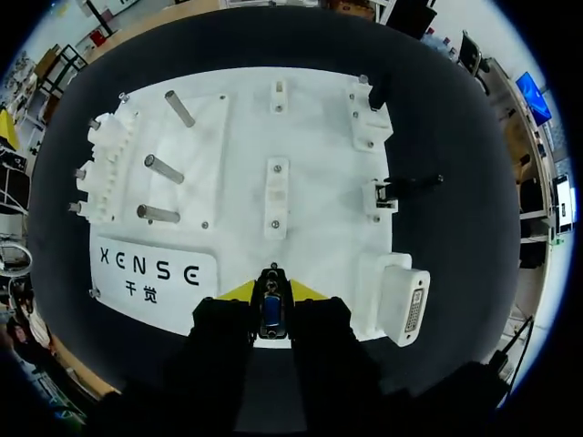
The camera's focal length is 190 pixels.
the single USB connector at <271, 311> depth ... 3.5 inches
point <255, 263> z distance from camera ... 5.2 inches
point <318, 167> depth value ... 5.6 inches
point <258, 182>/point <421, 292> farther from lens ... point <258, 182>
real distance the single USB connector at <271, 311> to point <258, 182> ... 3.5 inches
